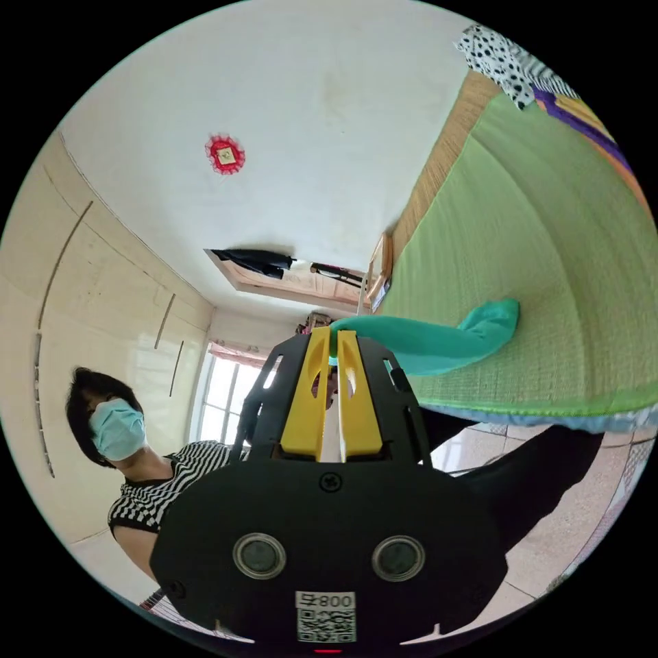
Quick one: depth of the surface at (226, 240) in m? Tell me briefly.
It's roughly 1.66 metres from the lens.
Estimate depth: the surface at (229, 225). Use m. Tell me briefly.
That's 1.43 metres.
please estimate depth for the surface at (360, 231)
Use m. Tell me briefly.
The surface at (360, 231) sits about 1.32 metres away.
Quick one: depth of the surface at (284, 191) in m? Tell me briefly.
Looks like 1.07 metres.
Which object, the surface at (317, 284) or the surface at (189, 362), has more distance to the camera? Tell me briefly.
Farther: the surface at (189, 362)
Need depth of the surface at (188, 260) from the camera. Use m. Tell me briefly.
Depth: 2.08 metres.
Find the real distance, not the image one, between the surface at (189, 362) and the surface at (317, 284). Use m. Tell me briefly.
Around 3.08 metres.
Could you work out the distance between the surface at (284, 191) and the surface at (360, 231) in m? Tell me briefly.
About 0.62 metres.
